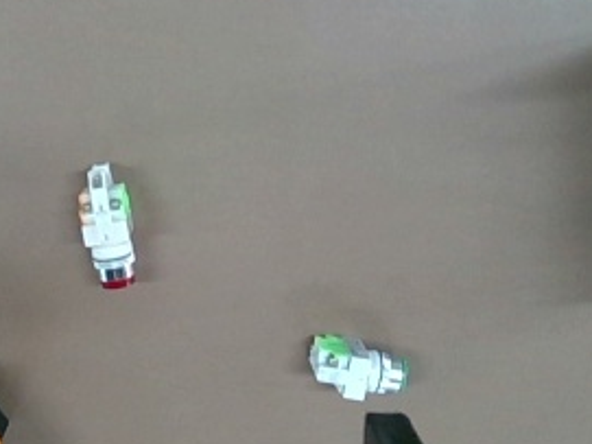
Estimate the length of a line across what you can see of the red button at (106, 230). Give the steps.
Actual span ≈ 8.2 cm
Edge pixels: (100, 165), (112, 287)
Apparent span = √((112 − 100)² + (287 − 165)²) = 123 px
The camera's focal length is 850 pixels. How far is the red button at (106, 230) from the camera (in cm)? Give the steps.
Distance from the camera = focal length × actual span ÷ apparent span = 850 × 8.2 ÷ 123 = 56.7 cm
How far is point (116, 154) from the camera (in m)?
0.59
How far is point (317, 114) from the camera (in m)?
0.58
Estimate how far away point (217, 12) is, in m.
0.57
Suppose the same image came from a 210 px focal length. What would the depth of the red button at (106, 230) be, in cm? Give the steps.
Distance from the camera = focal length × actual span ÷ apparent span = 210 × 8.2 ÷ 123 = 14.0 cm
